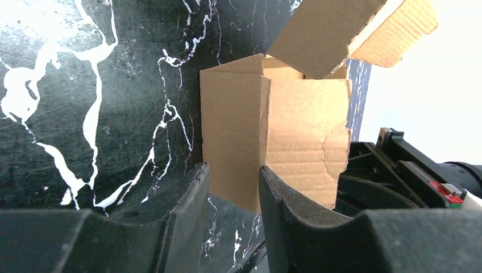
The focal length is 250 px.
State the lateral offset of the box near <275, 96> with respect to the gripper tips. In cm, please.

Right 2.4cm

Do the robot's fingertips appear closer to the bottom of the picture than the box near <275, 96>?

Yes

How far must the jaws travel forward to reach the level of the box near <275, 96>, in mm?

About 24mm

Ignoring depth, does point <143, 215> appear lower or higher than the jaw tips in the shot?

Lower

